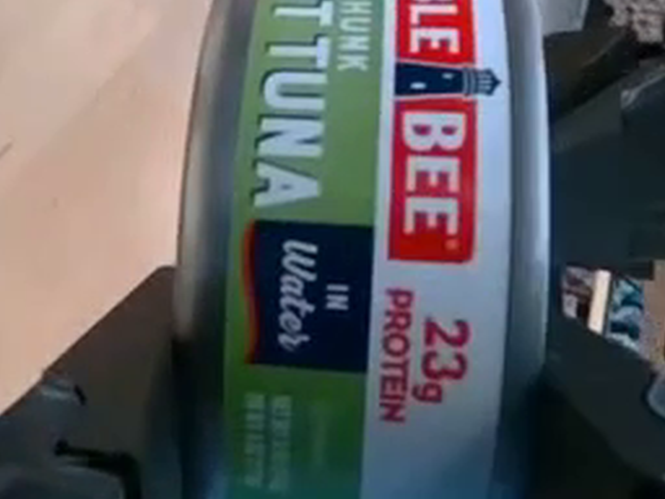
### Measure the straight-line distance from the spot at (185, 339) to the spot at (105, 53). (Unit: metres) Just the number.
0.170

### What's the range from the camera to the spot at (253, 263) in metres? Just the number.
0.082

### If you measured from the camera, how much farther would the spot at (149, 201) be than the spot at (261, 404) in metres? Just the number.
0.180

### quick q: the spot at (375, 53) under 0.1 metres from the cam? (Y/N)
Y

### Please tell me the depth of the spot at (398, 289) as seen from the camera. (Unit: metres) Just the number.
0.081

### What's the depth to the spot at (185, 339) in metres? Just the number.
0.082

